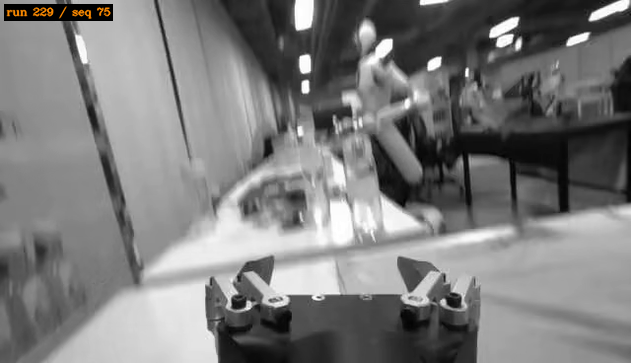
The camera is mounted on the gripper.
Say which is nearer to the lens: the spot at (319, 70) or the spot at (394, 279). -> The spot at (394, 279).
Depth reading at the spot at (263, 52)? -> 4.15 m.
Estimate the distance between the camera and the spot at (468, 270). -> 0.39 m.
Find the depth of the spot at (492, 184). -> 2.67 m.
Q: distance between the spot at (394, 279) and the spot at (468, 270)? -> 0.09 m.
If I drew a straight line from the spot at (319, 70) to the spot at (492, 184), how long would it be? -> 2.55 m.
